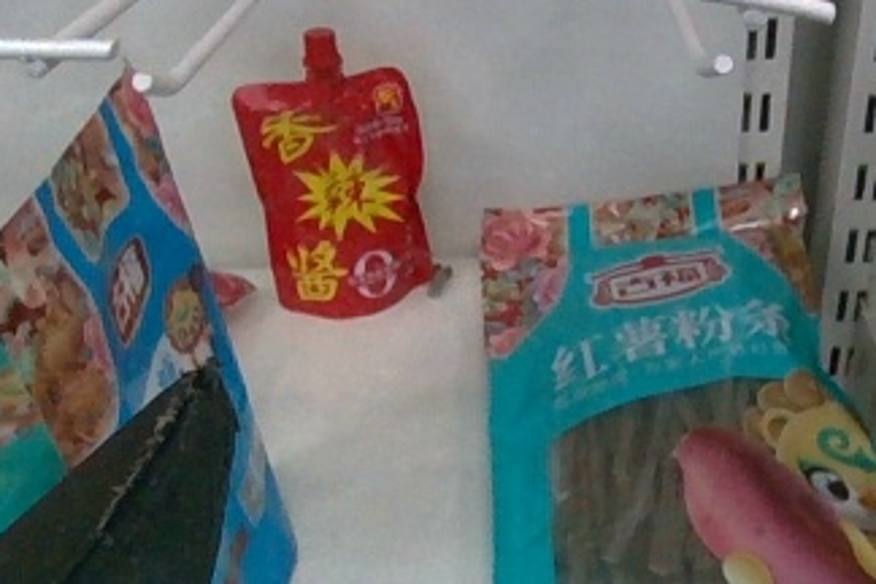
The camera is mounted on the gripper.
### How much should the claw move across and up or down to aim at the teal noodle bag? Report lengths in mm.
right by 57, down by 281

### Robot, how far forward along the approach axis is the teal noodle bag from your fingertips? Report lengths in mm. Leave out the unit.
233

